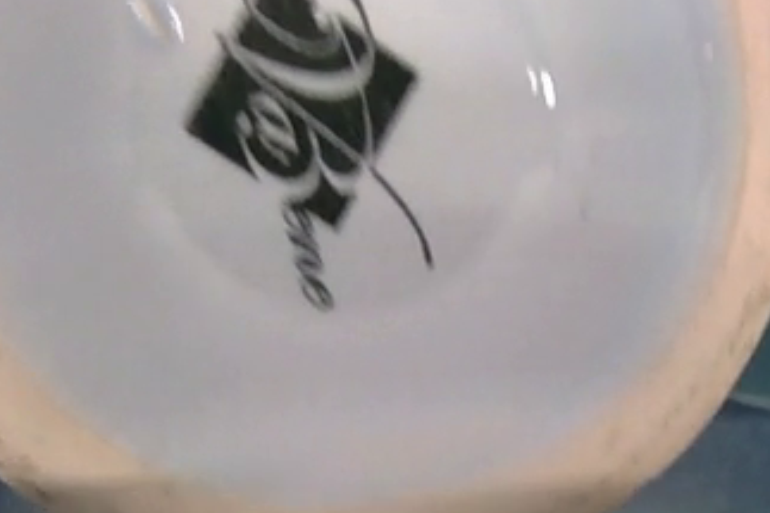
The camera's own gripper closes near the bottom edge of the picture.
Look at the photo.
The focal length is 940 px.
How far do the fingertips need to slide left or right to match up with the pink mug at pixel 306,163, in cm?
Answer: left: 0.5
